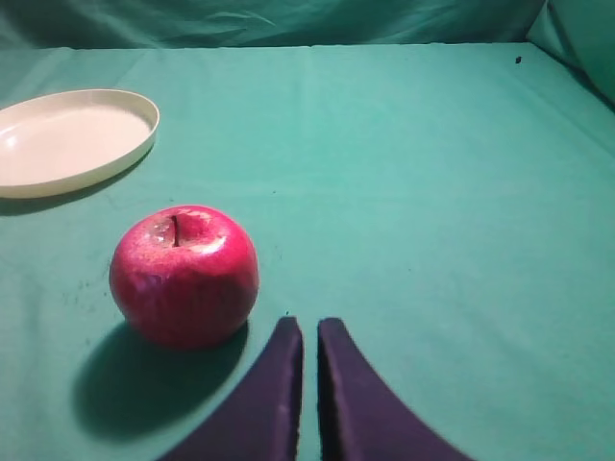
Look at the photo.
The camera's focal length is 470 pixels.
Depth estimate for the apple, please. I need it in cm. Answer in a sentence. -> It's roughly 22.7 cm from the lens.
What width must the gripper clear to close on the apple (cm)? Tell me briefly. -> Roughly 7.4 cm.
